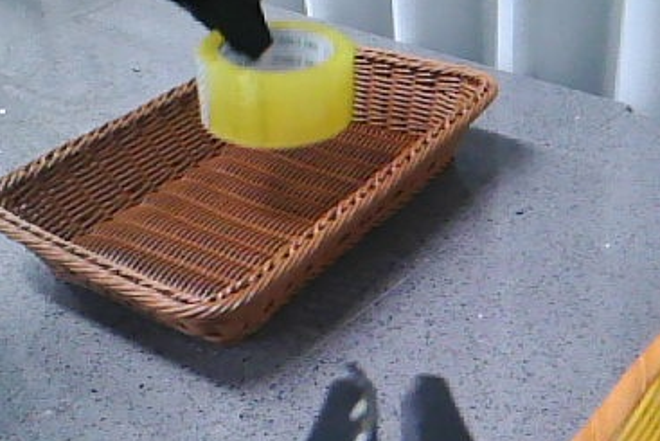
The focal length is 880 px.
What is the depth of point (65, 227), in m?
0.64
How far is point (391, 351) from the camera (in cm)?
53.8
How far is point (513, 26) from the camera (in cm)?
82.8
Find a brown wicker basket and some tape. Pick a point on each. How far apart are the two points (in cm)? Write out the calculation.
Brown wicker basket: at (198, 229), depth ≈ 64.5 cm
Tape: at (286, 98), depth ≈ 59.5 cm
Offset across the image ≈ 11.4 cm
Depth offset = 64.5 − 59.5 = 5.0 cm
Total distance = √(offset across the image² + depth offset²) = √(11.4² + 5.0²) = 12.4 cm
